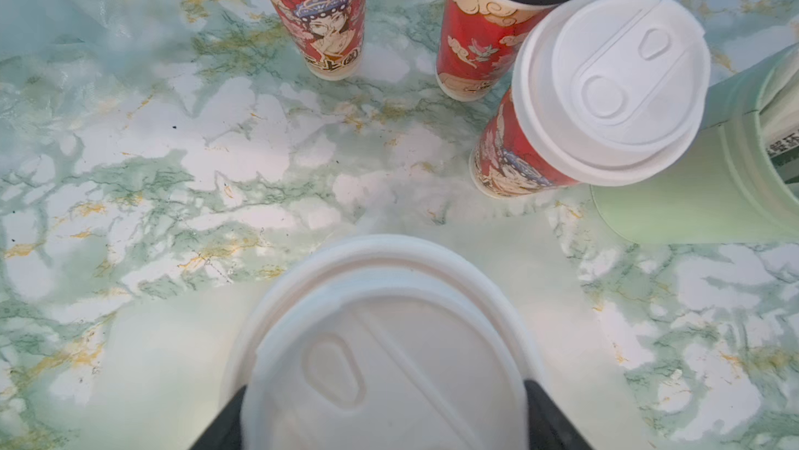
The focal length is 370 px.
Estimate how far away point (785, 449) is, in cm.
31.2
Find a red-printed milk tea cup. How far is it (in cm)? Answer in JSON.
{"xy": [383, 387], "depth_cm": 8.8}
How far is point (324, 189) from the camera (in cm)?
33.9
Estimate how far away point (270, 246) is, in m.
0.331
